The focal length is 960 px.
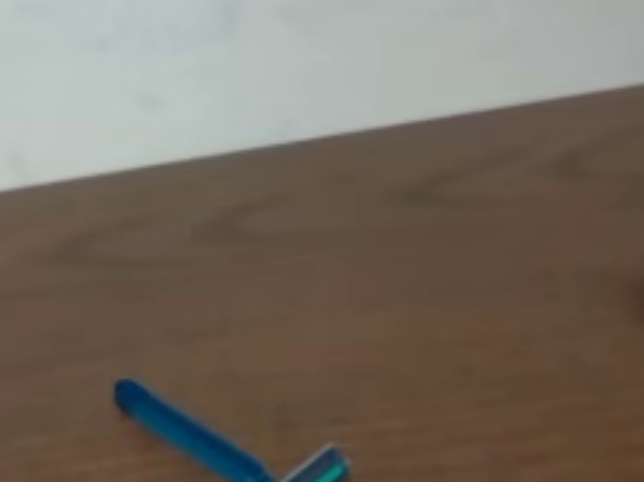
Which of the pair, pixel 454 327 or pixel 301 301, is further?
pixel 301 301

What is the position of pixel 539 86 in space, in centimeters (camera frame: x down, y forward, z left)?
(-10.2, 64.6, -14.5)

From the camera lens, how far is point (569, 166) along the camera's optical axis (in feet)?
1.86

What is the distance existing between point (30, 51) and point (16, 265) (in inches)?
5.31

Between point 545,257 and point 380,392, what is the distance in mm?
133

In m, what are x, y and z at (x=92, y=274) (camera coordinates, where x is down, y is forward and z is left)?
(0.018, 0.499, 0.121)

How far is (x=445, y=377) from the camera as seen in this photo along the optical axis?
1.316 ft

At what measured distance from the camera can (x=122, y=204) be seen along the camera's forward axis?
1.862 feet

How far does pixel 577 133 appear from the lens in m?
0.60

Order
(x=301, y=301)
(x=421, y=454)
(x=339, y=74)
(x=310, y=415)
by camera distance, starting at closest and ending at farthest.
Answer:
(x=421, y=454), (x=310, y=415), (x=301, y=301), (x=339, y=74)

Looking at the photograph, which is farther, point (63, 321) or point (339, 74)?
point (339, 74)

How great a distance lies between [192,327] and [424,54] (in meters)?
0.27

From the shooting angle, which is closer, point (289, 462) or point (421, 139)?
point (289, 462)

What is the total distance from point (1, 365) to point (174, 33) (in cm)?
23.9

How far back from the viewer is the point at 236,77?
0.60 m

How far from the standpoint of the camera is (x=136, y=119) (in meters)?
0.60

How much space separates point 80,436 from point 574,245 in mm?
259

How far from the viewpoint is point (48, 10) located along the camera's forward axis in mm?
554

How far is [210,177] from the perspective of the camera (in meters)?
0.59

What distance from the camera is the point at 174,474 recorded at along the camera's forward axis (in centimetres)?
36.0

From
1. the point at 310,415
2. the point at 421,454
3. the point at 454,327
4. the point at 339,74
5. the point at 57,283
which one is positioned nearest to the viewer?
the point at 421,454

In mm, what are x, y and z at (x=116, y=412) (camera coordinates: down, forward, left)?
(72, 396, 86)

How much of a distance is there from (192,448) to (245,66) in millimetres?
298
